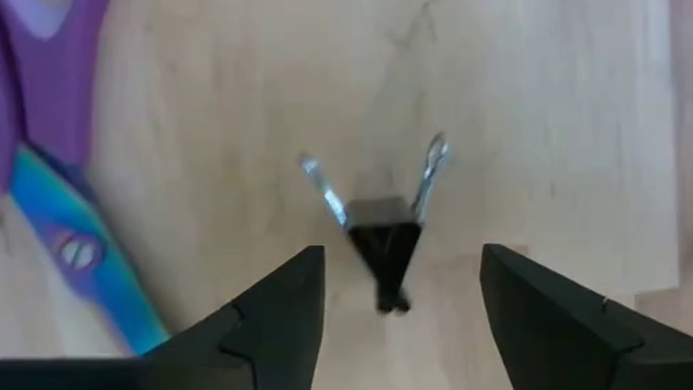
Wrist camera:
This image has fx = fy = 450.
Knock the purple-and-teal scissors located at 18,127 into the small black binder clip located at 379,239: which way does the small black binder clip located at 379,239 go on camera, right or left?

Right

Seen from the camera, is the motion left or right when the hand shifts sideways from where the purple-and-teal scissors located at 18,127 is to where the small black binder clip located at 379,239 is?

Right

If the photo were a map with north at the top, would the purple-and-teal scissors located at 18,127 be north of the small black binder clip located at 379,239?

Yes

